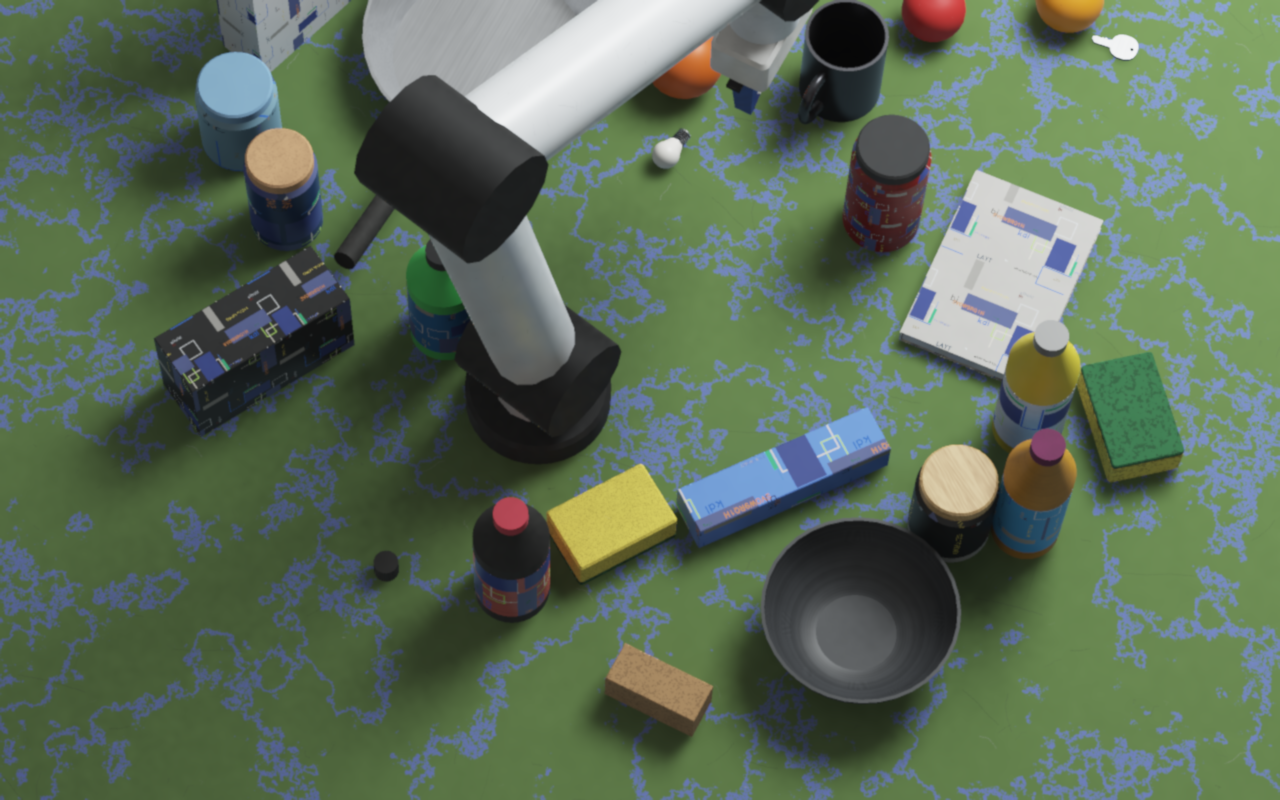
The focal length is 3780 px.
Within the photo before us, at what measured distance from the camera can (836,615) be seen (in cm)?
336.6

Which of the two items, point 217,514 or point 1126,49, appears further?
point 1126,49

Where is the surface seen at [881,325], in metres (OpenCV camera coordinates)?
(0.223, -0.069, 3.495)

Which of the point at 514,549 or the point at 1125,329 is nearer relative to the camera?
the point at 514,549

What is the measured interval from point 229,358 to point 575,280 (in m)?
0.35

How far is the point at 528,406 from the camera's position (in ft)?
10.95

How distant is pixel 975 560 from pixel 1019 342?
20.7 cm

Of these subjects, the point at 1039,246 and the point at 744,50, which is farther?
the point at 1039,246

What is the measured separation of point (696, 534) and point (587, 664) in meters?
0.15

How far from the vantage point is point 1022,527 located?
3.34 metres

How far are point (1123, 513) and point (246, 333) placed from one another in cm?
80.6

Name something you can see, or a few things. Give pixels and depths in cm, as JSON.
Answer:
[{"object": "cap", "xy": [386, 566], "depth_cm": 336.0}]

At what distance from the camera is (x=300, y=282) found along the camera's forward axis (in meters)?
3.39

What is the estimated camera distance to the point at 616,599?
3.37 meters

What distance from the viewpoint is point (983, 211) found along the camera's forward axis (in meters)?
3.53

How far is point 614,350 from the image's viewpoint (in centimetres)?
335.4

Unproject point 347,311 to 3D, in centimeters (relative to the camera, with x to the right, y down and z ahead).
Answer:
(-26.4, -8.0, 340.7)

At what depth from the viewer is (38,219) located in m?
3.52
